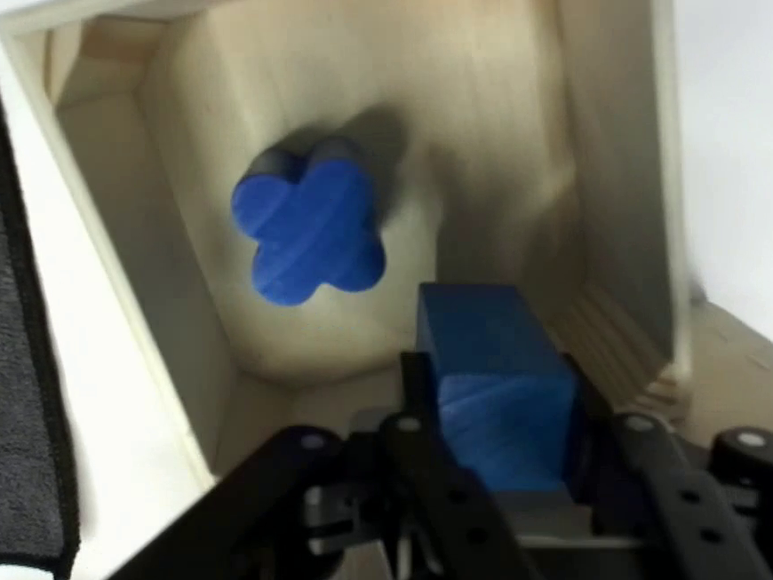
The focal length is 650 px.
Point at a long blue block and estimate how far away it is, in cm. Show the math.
Position in the image: (499, 434)
Edge pixels: (436, 390), (580, 392)
Size in pixels = √((580 − 436)² + (392 − 390)²) = 144 px
Real size ≈ 3.1 cm
Depth = focal length × real size ÷ size in pixels = 650 × 3.1 ÷ 144 = 14.0 cm
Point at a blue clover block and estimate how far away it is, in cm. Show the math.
Position in the image: (308, 226)
Edge pixels: (245, 236), (377, 206)
Size in pixels = √((377 − 245)² + (236 − 206)²) = 135 px
Real size ≈ 3.4 cm
Depth = focal length × real size ÷ size in pixels = 650 × 3.4 ÷ 135 = 16.4 cm
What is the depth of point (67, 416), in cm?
23.5
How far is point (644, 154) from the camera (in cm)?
15.0
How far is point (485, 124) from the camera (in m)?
0.197
